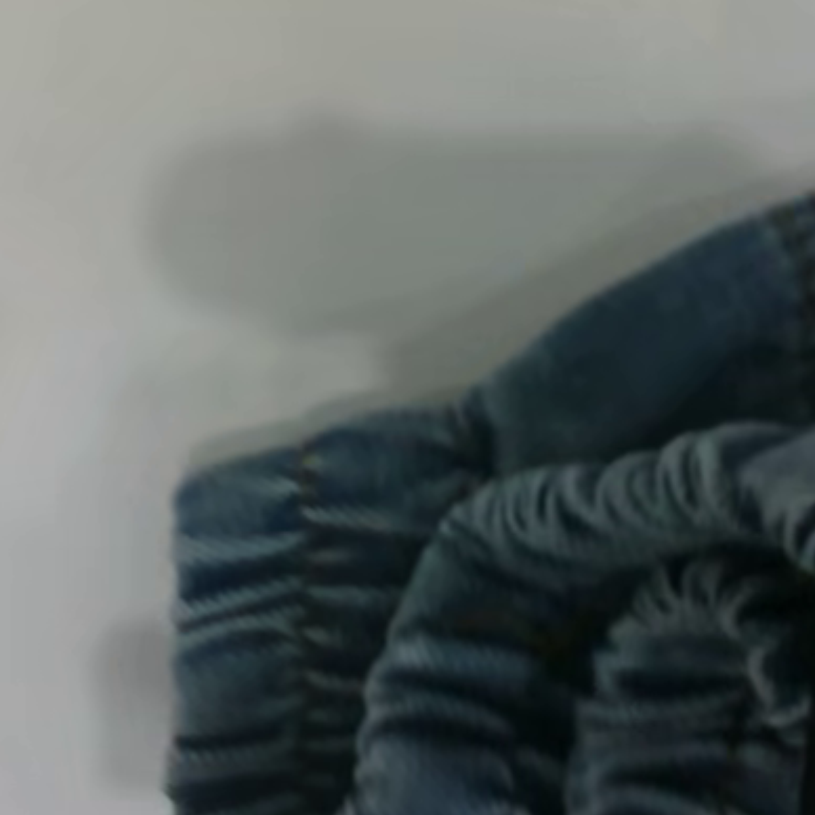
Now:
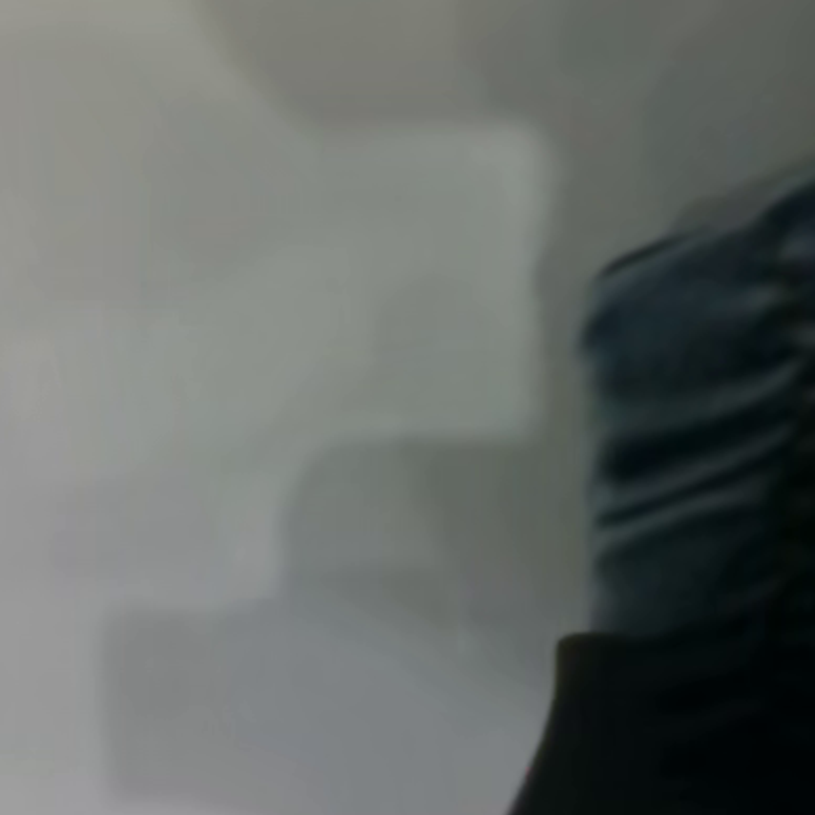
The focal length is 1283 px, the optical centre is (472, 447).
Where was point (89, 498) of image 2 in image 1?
out of view
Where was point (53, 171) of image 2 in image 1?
out of view
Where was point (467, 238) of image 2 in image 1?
[192, 449]
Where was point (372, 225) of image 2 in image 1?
[128, 430]
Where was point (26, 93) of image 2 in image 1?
out of view
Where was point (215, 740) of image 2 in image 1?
out of view
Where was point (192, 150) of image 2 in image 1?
[12, 360]
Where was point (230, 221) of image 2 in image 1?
[28, 411]
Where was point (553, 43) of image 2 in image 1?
[271, 333]
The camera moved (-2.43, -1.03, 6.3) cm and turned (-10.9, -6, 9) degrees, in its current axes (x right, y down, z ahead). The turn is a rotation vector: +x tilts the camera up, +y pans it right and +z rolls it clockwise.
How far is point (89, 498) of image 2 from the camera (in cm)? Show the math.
In image 1: out of view, so can't triangulate
Estimated depth ~ 14.1 cm
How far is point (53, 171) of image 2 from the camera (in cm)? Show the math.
In image 1: out of view, so can't triangulate
Estimated depth ~ 13.5 cm
